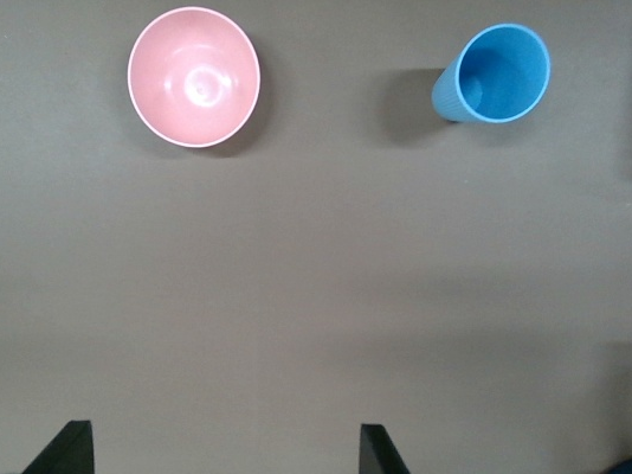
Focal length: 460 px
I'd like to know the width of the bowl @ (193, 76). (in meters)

0.135 meters

